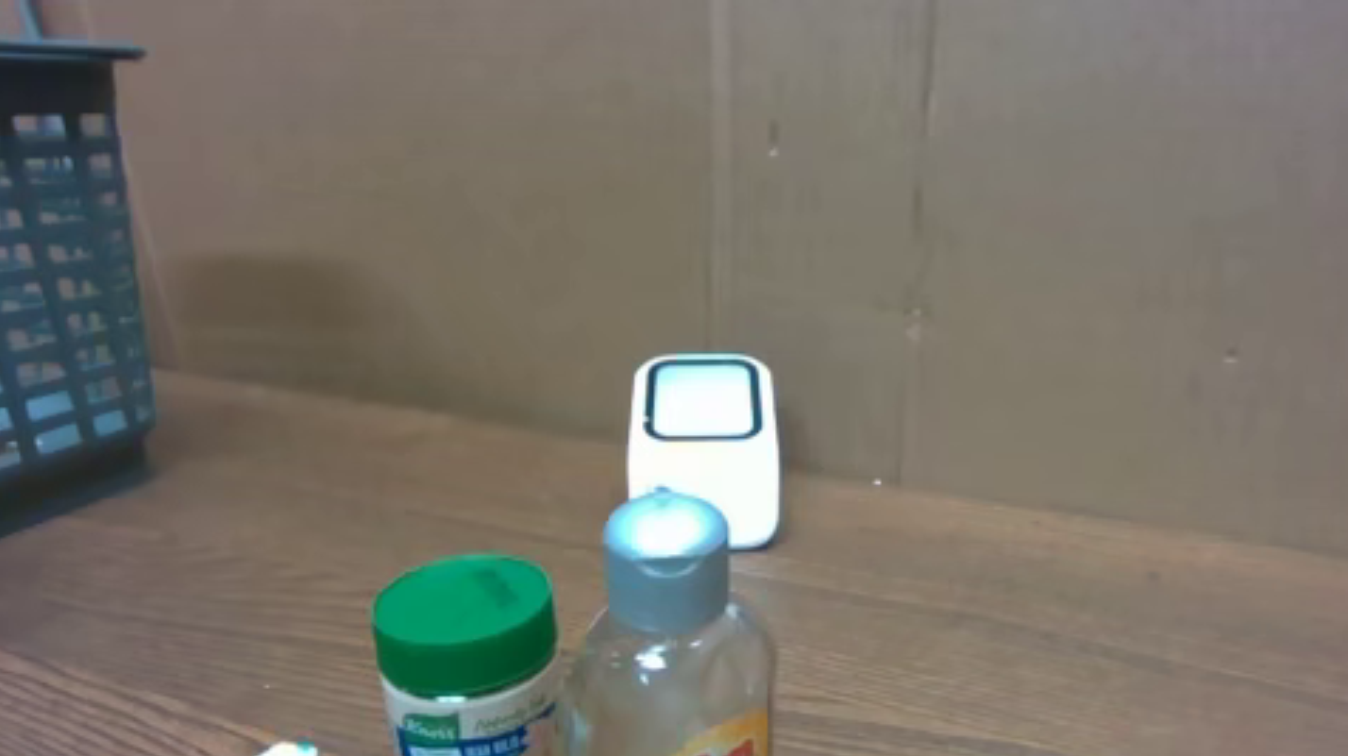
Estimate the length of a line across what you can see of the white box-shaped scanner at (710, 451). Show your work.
Physical size ≈ 9.1 cm
Opposite edges: (627, 451), (780, 451)
Size in pixels = 780 − 627 = 153 px
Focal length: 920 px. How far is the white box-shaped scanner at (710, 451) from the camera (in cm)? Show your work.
Distance = focal length × physical size / size in pixels = 920 × 9.1 / 153 = 54.7 cm
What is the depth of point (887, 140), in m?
0.571
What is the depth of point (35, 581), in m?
0.521
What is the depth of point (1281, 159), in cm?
49.1
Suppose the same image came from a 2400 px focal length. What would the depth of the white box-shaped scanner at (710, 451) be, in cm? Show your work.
Distance = focal length × physical size / size in pixels = 2400 × 9.1 / 153 = 142.7 cm
